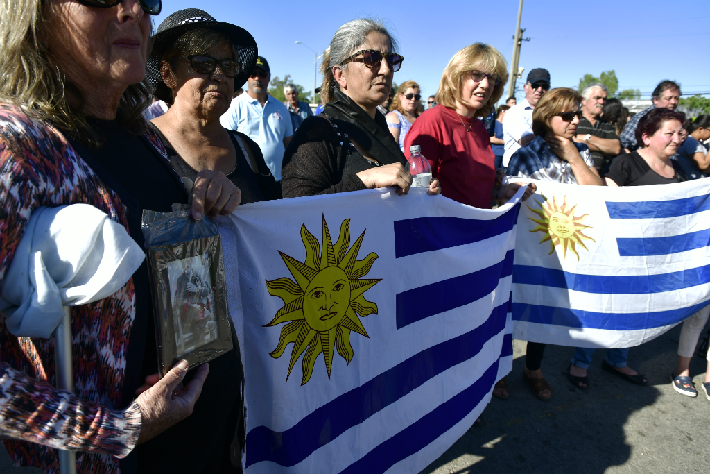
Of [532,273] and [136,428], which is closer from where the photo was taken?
[136,428]

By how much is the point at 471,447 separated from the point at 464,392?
0.69 metres

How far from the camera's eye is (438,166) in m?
2.61

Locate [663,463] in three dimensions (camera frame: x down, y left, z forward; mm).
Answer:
(1411, -1928, 2621)

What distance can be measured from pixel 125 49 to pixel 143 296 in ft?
1.91

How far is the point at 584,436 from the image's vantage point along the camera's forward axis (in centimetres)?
284

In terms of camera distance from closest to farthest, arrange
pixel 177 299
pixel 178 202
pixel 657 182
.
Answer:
pixel 177 299
pixel 178 202
pixel 657 182

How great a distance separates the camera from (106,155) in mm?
1020

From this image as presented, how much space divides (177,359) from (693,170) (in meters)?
6.03

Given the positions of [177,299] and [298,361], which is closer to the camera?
[177,299]

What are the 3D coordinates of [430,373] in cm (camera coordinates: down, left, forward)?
(67, -37, 206)

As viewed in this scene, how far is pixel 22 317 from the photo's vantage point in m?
0.74

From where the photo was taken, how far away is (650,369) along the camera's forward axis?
384 centimetres

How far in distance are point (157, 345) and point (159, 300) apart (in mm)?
99

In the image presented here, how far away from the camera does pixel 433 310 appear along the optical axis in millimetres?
2053

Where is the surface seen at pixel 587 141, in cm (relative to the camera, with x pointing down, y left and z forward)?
(-113, -278, 502)

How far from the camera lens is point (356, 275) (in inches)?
65.4

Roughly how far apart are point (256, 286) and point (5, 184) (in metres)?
0.74

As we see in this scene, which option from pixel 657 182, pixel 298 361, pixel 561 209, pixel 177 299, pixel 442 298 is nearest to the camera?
pixel 177 299

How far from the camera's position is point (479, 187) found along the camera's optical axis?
2.66 metres

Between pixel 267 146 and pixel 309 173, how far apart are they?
304 cm

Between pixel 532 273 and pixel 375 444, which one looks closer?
pixel 375 444

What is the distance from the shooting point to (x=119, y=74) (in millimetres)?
990
